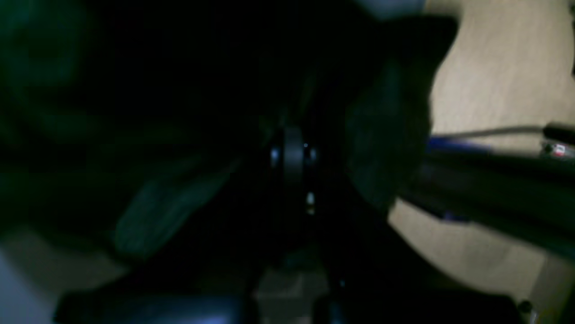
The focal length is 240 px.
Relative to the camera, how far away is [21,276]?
0.14 metres

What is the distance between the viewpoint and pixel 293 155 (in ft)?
0.32

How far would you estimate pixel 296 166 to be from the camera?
9.8cm

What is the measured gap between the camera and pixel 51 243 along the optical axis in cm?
13.1

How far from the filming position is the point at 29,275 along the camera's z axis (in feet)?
0.45

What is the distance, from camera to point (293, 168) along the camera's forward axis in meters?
0.10

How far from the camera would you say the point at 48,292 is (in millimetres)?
140

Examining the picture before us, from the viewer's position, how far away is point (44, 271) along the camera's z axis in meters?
0.14

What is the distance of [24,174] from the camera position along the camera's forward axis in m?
0.12
